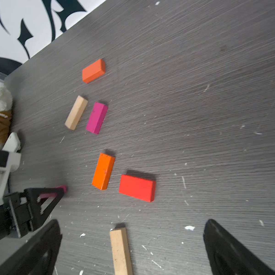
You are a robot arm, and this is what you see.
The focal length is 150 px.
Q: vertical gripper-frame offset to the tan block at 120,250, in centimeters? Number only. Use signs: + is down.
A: 16.9
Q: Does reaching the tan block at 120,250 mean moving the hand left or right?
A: left
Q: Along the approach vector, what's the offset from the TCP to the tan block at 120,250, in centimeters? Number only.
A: 8.2
